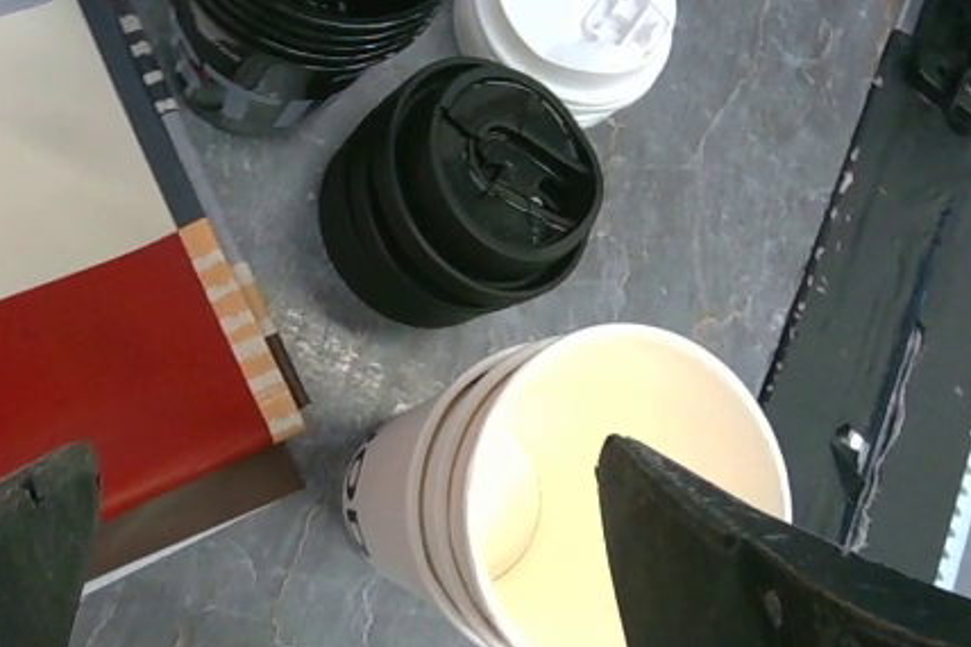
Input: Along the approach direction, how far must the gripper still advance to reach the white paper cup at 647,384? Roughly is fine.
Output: 6 cm
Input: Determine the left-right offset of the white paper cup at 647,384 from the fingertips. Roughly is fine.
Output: 8 cm to the right
